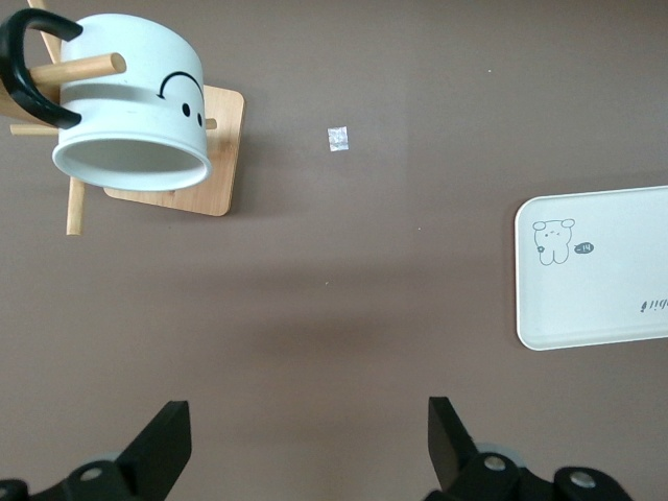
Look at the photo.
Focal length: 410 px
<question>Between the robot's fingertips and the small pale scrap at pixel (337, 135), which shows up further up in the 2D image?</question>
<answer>the small pale scrap at pixel (337, 135)</answer>
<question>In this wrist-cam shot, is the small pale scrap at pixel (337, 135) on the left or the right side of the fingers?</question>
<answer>right</answer>
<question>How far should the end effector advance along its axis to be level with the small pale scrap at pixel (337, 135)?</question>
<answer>386 mm</answer>
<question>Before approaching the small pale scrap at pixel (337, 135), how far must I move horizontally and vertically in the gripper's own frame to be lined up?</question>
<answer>right 10 mm, then up 187 mm</answer>
